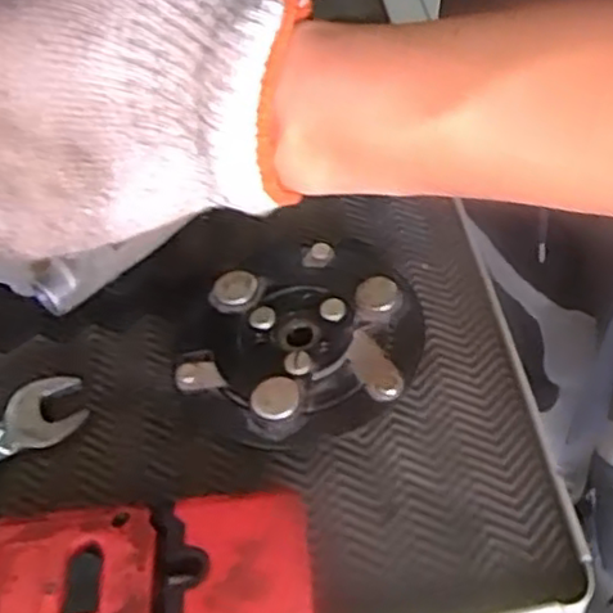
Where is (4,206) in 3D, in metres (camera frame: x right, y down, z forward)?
(-0.099, -0.035, 0.282)

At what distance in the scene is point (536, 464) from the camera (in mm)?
307

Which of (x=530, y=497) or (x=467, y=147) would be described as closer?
(x=467, y=147)

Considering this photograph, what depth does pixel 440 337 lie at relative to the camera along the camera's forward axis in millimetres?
349

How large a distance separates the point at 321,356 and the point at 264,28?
136 millimetres

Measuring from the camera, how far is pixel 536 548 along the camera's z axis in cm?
28.9

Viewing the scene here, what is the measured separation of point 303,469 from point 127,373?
0.094m

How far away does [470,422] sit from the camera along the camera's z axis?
0.322m

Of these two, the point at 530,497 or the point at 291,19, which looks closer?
the point at 291,19

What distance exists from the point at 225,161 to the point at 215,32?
0.040m

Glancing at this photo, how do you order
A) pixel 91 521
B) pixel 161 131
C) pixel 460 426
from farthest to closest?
pixel 460 426, pixel 91 521, pixel 161 131

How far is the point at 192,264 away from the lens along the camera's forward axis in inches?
15.37

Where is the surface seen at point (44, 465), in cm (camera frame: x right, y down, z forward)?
(-9.9, 5.9, 33.8)

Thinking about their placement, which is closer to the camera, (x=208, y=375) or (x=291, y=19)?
(x=291, y=19)

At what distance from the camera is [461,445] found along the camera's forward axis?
316 millimetres

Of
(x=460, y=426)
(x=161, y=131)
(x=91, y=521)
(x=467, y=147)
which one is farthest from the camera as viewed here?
(x=460, y=426)

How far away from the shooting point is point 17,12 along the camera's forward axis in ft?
0.813

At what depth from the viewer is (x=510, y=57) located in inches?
8.70

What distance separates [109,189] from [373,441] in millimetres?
138

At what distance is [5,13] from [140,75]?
0.139ft

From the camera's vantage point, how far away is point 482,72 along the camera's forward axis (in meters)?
0.223

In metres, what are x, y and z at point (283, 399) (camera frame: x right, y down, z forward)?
(-0.007, 0.033, 0.310)

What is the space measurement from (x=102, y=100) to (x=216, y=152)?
37 millimetres
